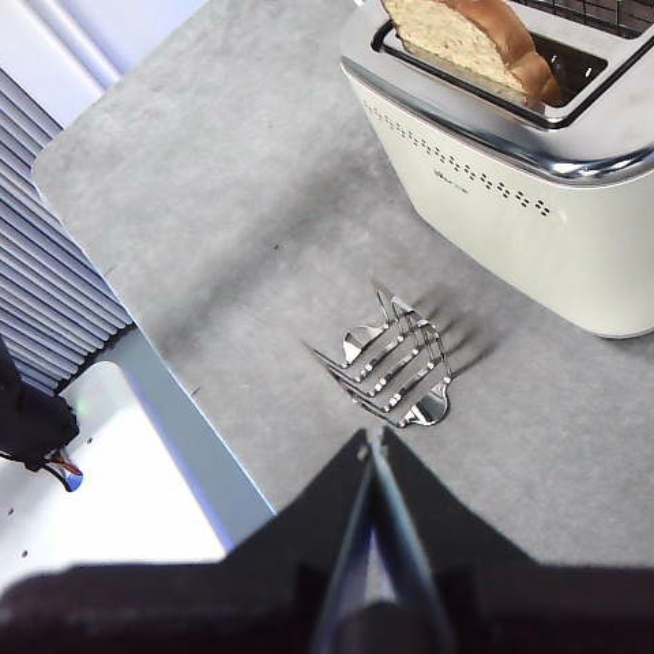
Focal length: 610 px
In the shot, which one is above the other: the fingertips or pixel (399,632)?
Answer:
the fingertips
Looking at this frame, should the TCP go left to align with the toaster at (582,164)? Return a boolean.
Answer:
false
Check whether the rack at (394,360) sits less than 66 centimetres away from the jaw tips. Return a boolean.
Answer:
true
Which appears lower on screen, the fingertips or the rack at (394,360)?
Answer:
the fingertips
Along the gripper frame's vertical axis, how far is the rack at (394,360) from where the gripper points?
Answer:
down: 0.129 metres
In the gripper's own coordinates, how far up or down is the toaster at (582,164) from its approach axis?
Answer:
up: 0.038 metres
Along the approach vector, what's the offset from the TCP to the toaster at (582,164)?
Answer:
0.188 metres
